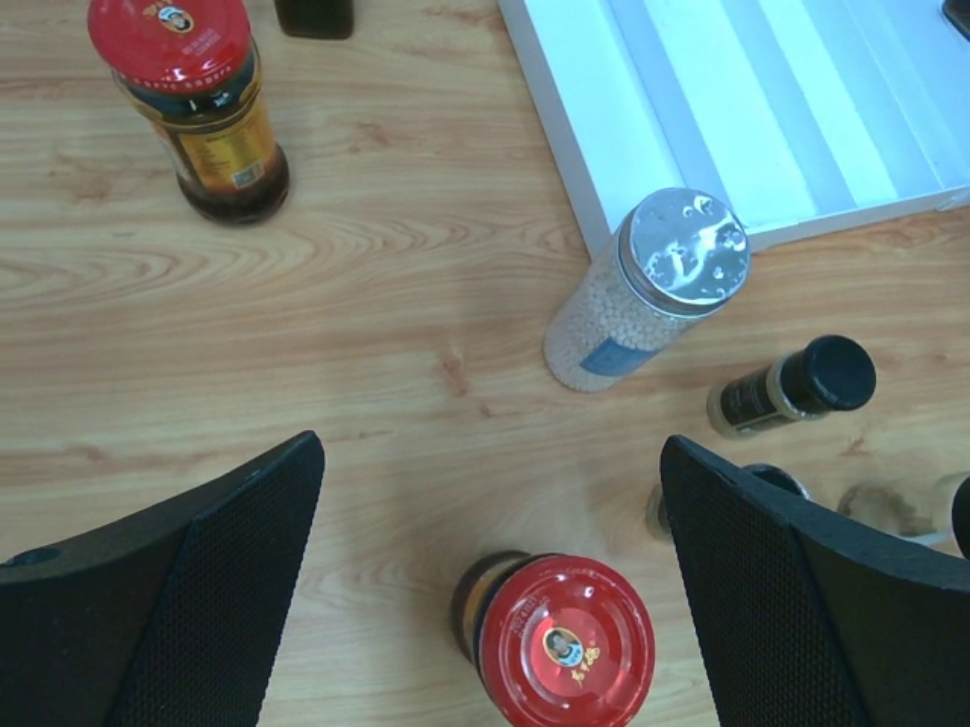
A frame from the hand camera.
- the grey-lidded jar seen at 675,264 vs the red-capped amber jar seen at 184,56 nearest fingers: the grey-lidded jar
